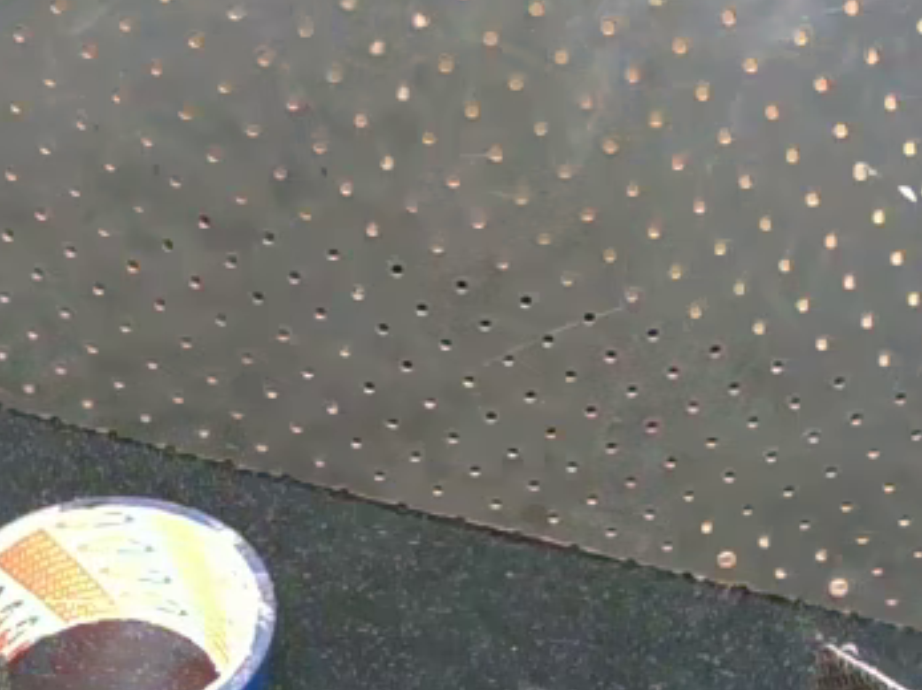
- vertical error from the gripper's centerline to the tape roll at (99,667), wrist view (mm; use signs: + is down): 133
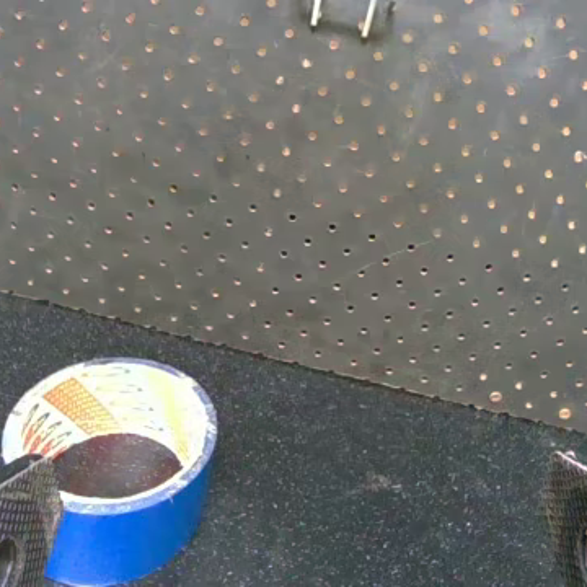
- vertical error from the gripper's centerline to the tape roll at (118,462), wrist view (mm; use signs: + is down): 132
